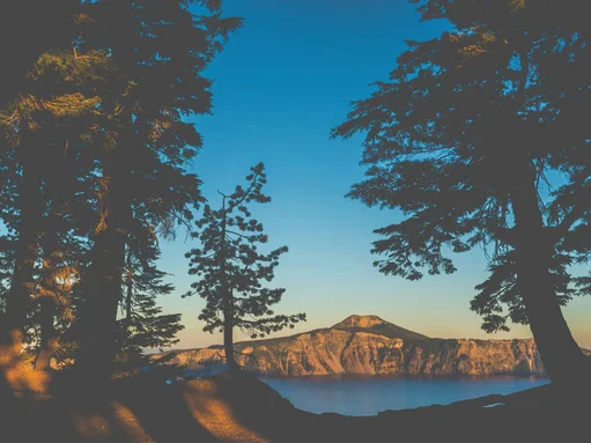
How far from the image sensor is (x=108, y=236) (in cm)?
1147

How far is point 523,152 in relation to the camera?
978 cm

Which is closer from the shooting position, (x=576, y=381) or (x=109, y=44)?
(x=576, y=381)

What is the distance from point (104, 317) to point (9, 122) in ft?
19.8

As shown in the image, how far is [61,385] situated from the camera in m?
8.82

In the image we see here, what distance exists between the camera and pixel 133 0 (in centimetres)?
1218

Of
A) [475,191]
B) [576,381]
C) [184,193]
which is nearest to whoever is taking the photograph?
[576,381]

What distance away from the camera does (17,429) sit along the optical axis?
6.22 meters

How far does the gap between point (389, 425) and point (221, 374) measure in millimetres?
4783

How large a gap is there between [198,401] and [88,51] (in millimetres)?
9046

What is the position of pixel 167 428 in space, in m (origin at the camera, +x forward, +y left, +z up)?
(6.93, 2.39, -3.85)

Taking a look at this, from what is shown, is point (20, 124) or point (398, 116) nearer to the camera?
point (20, 124)

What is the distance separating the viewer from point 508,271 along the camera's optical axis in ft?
36.8

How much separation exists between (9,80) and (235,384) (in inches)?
362

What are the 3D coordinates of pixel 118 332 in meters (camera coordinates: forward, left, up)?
(13.05, 6.21, -3.89)

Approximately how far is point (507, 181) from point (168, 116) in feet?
36.6

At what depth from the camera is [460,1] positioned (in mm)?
11251

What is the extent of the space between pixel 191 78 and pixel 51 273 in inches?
324

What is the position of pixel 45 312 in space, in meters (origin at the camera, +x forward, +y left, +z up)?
(9.86, 6.63, -2.42)

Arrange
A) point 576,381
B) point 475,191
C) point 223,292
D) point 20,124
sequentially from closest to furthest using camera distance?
point 576,381, point 20,124, point 475,191, point 223,292

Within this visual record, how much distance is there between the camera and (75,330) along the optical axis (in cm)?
1173

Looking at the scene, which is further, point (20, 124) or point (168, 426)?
point (20, 124)

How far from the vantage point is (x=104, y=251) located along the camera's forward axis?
11158 mm
